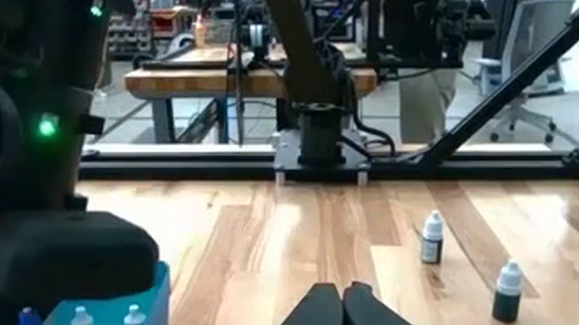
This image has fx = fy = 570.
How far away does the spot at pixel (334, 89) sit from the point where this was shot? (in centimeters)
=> 72.8 centimeters
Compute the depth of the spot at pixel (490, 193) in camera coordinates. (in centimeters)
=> 75.4 centimeters
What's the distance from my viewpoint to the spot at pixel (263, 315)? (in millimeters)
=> 457 millimeters
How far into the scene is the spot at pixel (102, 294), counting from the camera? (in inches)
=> 9.1 inches
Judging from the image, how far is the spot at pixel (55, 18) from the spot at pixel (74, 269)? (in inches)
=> 4.3 inches
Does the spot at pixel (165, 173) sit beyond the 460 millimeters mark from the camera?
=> Yes
